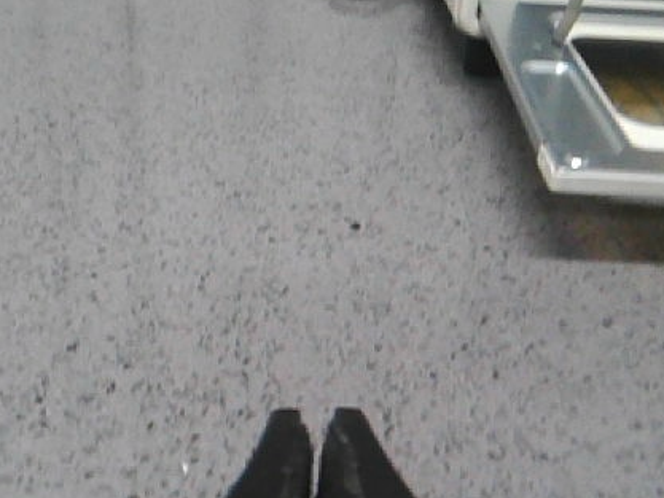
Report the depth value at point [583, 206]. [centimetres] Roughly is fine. 29
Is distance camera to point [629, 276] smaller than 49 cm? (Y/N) Y
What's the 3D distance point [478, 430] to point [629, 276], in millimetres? 90
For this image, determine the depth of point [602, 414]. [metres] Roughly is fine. 0.20
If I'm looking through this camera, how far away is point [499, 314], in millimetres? 232
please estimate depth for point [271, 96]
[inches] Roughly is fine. 14
